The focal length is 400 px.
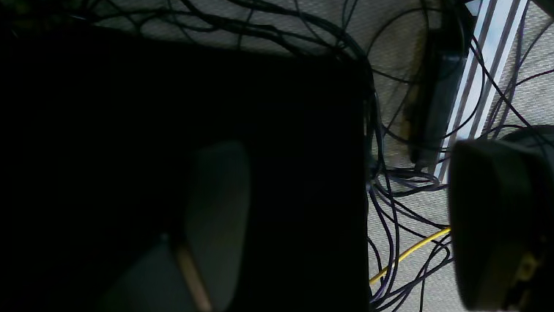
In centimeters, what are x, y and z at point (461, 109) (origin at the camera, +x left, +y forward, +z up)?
(-30.7, 63.0, 8.0)

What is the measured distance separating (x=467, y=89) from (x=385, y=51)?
148 millimetres

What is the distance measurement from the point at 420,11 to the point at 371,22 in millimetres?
76

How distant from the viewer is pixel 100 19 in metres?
0.701

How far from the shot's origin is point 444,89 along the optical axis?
0.603 meters

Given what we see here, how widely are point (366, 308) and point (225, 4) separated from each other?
52.1 centimetres

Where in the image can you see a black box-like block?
(138,200)

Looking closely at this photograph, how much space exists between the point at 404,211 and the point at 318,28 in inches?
14.24

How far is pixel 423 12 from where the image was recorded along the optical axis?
23.17 inches

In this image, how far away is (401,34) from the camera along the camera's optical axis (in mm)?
612

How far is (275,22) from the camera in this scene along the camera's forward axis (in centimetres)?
64.4

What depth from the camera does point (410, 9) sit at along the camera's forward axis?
59.1 centimetres

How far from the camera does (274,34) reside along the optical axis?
651 millimetres

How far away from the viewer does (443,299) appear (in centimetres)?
93.4

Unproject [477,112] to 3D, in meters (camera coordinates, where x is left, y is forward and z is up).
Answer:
(-0.339, 0.634, 0.076)
